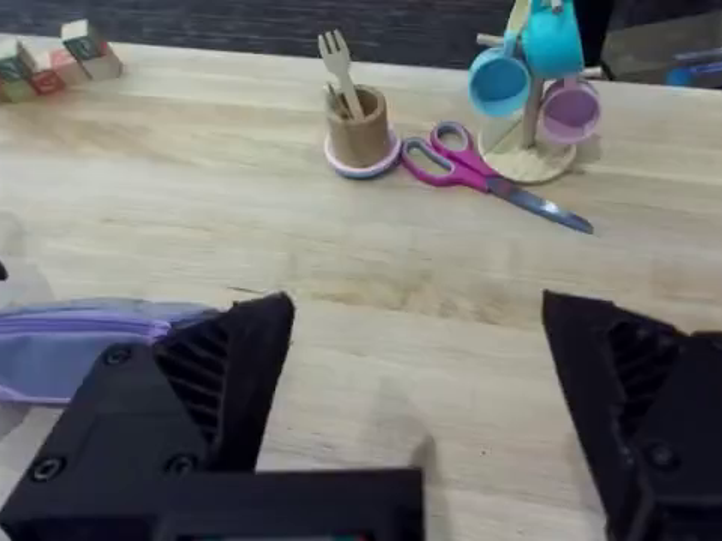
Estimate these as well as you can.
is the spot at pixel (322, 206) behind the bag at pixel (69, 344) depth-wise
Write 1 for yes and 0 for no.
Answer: 1
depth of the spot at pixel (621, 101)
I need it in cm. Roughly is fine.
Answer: 57
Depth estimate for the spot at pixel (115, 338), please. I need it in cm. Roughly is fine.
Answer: 41
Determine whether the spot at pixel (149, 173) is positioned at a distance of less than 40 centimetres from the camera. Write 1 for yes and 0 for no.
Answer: 0
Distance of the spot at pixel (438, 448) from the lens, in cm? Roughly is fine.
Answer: 42
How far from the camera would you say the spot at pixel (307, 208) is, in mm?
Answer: 558
